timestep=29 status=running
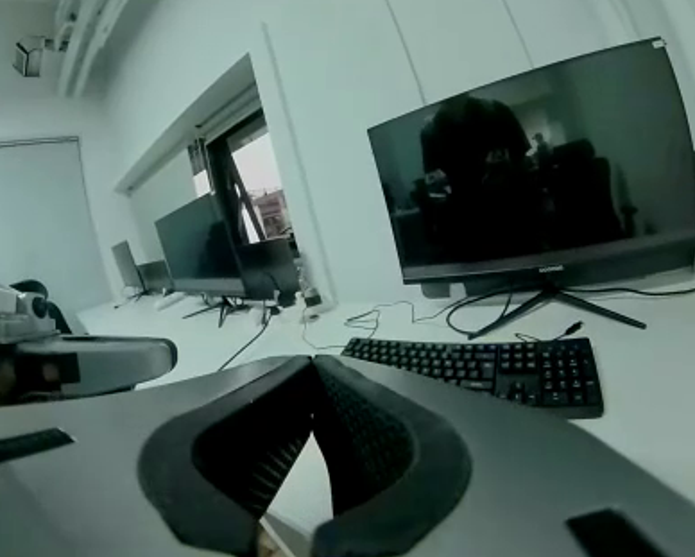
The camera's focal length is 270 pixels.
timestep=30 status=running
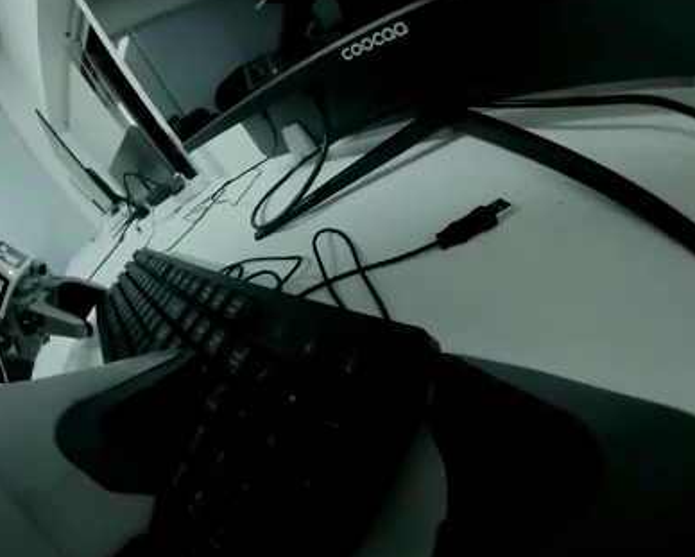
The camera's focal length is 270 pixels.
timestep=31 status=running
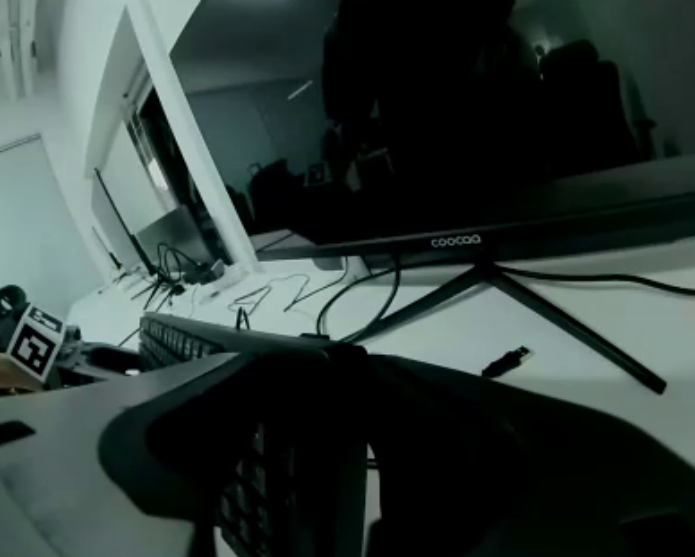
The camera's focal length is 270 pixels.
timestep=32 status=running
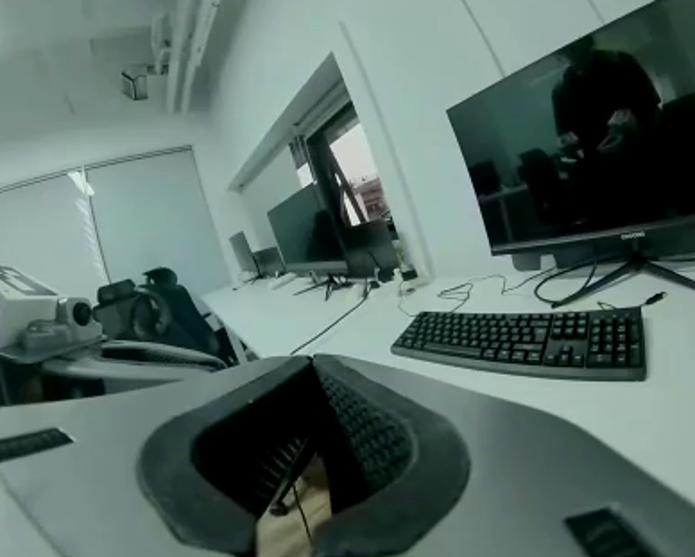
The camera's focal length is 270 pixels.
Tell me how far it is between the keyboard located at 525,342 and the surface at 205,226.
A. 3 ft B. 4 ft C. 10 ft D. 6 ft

C

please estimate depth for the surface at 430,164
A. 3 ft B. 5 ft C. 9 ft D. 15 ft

A

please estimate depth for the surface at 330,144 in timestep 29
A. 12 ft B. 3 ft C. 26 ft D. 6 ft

B

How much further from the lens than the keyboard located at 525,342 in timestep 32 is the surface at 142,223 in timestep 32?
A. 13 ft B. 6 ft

B

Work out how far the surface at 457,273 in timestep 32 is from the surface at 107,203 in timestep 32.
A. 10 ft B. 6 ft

A

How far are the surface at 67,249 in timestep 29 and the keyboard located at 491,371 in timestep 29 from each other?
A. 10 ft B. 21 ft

A

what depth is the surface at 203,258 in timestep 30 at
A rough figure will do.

1 ft

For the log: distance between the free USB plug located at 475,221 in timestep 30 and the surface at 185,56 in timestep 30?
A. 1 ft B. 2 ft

A

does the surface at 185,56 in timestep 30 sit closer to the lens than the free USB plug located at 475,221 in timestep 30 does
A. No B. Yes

A

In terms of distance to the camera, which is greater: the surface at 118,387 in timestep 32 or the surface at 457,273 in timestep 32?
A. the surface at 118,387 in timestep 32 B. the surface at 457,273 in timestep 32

B

